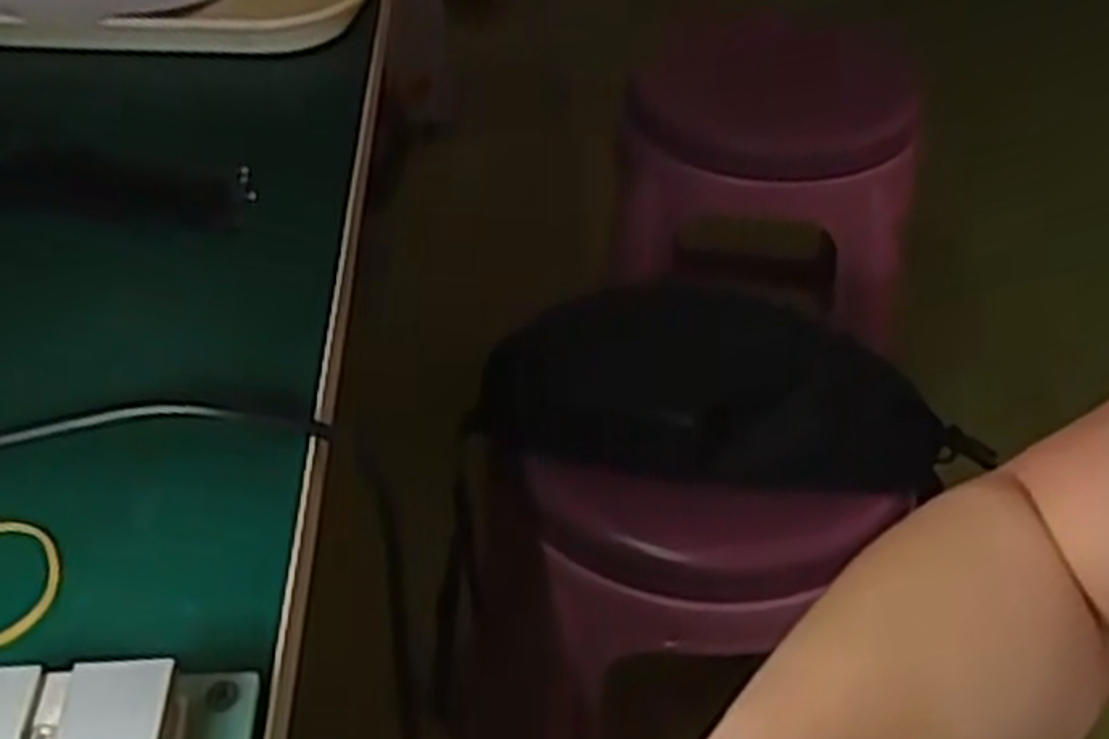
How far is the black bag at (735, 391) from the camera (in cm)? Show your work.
Edge pixels: (483, 381), (993, 453)
Real size ≈ 33.2 cm
Size in the image = sqrt((993 - 483)^2 + (453 - 381)^2) = 515 px
Focal length ≈ 1240 px
Depth = focal length * real size / size in the image = 1240 * 33.2 / 515 = 79.9 cm
